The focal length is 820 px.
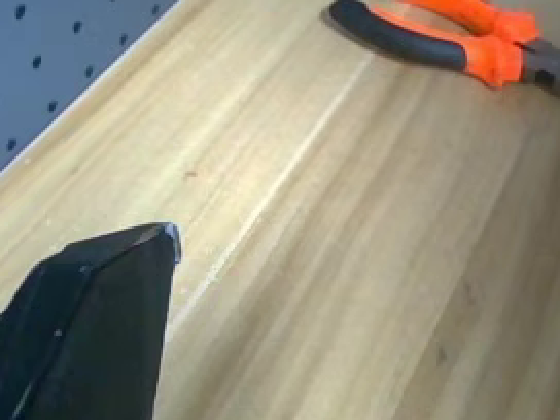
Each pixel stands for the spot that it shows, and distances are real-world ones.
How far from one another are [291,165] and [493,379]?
118mm

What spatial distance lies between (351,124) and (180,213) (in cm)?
8.3

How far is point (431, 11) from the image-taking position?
39.2 cm

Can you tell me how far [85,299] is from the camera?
0.08m

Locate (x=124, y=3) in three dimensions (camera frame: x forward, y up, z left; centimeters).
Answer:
(35.7, 8.9, 6.6)

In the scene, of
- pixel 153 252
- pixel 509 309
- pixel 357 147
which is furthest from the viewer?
pixel 357 147

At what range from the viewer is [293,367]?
0.916 feet

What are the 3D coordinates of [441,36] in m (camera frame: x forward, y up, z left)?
(0.362, 0.079, -0.074)

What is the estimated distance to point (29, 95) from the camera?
1.076ft

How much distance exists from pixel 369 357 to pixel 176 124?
5.18 inches

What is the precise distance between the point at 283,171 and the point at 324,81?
0.06 metres

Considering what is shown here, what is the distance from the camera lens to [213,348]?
28.4 centimetres

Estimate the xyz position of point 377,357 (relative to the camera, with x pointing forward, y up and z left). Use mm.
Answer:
(280, -51, -34)

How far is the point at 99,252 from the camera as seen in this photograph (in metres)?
0.09

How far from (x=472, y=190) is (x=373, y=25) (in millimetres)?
95

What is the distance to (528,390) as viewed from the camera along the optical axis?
27.1 centimetres

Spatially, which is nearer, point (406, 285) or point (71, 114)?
point (406, 285)

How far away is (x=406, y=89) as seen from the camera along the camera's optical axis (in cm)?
35.8

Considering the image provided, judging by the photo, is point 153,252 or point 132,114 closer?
point 153,252

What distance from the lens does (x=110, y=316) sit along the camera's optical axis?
0.08 metres

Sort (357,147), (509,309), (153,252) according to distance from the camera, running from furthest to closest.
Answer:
(357,147)
(509,309)
(153,252)

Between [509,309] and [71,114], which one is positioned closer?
[509,309]

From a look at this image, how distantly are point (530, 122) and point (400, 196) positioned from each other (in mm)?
73
